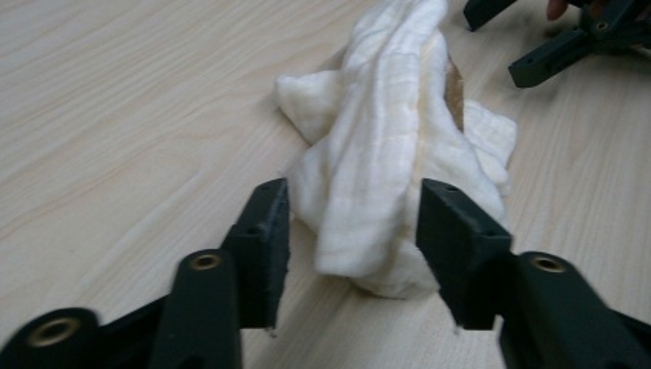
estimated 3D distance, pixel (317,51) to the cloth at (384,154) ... 0.15 metres.
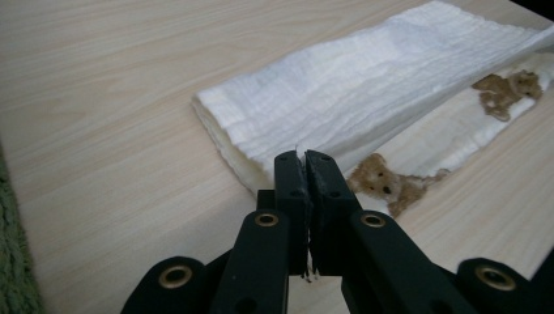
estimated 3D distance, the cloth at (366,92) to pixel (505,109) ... 0.12 metres.
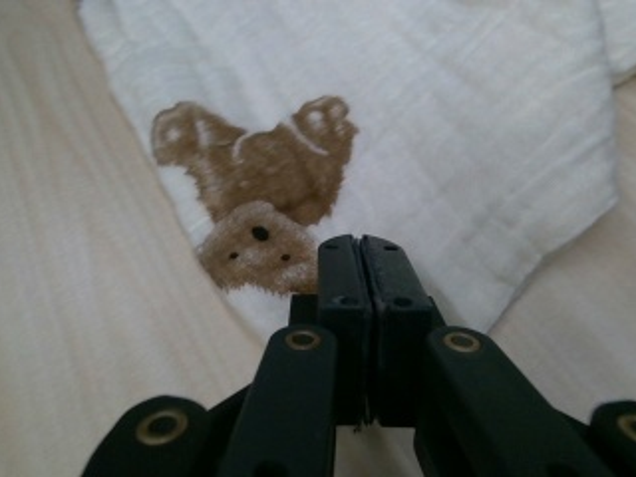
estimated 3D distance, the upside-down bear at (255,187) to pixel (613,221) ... 0.10 metres.
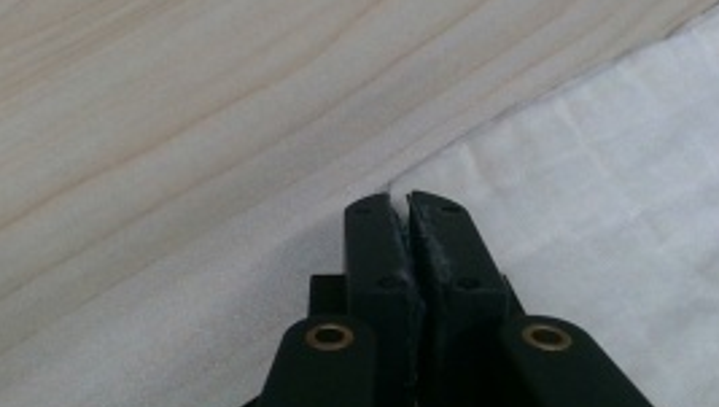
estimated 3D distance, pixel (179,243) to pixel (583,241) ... 0.08 metres.
